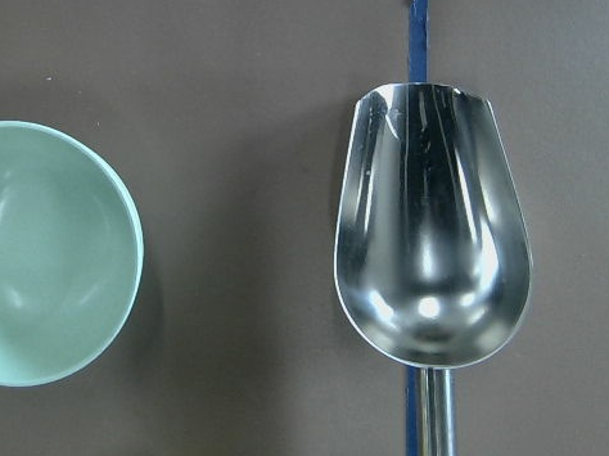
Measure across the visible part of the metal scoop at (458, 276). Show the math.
Actual size ≈ 9.9 cm
Endpoints: (334, 276), (531, 276)
Size in pixels = 531 − 334 = 197 px
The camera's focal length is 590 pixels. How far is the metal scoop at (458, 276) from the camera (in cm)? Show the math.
Depth = focal length × actual size ÷ size in pixels = 590 × 9.9 ÷ 197 = 29.6 cm
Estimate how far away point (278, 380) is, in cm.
34.8
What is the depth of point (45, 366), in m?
0.316
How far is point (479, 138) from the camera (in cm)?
31.6
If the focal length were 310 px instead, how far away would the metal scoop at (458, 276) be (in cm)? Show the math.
Depth = focal length × actual size ÷ size in pixels = 310 × 9.9 ÷ 197 = 15.6 cm
